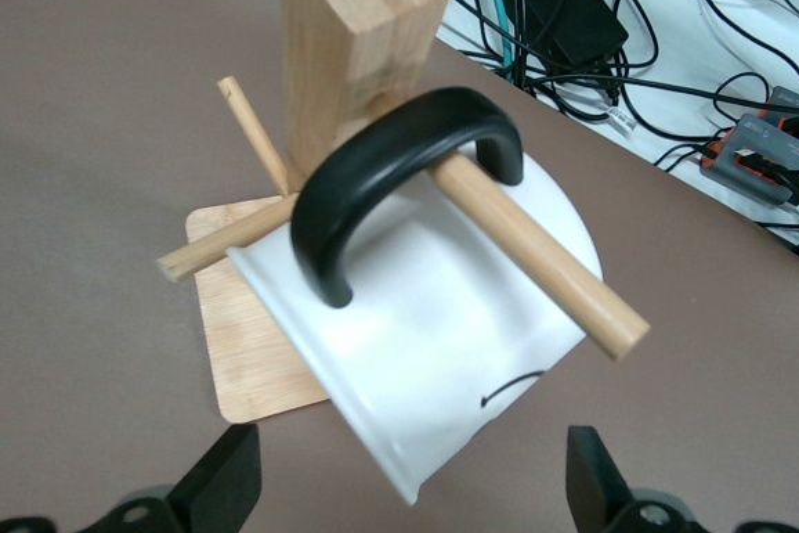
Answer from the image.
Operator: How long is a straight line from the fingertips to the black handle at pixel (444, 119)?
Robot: approximately 105 mm
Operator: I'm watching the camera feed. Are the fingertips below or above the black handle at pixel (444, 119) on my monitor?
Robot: below
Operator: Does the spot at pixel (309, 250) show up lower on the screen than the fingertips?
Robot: no
